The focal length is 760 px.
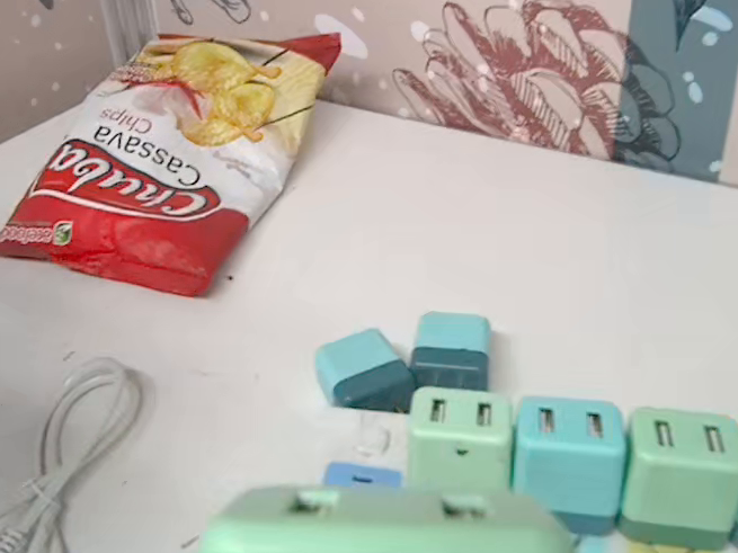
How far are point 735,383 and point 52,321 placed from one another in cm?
40.5

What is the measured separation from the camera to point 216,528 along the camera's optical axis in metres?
0.08

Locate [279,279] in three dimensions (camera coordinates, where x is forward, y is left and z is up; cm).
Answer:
(51.1, 5.8, 0.0)

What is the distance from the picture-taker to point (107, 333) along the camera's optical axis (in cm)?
47.7

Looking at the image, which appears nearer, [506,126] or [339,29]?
[506,126]

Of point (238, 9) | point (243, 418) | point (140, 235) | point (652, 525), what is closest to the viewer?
point (652, 525)

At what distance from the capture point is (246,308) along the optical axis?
487 mm

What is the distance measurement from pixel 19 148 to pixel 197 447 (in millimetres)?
418

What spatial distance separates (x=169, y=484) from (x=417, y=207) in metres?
0.27

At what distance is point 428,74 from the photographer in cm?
71.0

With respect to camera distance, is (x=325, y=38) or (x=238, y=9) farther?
(x=238, y=9)

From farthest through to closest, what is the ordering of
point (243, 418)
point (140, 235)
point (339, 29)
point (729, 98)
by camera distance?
1. point (339, 29)
2. point (729, 98)
3. point (140, 235)
4. point (243, 418)

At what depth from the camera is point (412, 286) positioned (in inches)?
19.54

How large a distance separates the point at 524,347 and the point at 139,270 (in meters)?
0.25

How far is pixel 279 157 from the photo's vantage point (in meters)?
0.60

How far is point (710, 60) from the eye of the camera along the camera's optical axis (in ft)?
1.89

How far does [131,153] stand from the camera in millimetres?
557

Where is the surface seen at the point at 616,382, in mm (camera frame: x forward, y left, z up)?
(418, -136, -52)

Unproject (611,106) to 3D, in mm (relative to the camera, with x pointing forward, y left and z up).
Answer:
(631, -207, 137)

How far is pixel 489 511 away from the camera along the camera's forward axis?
86 millimetres

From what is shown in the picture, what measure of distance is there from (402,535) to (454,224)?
18.84 inches

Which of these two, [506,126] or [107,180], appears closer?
[107,180]

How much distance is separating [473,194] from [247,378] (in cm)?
23.5
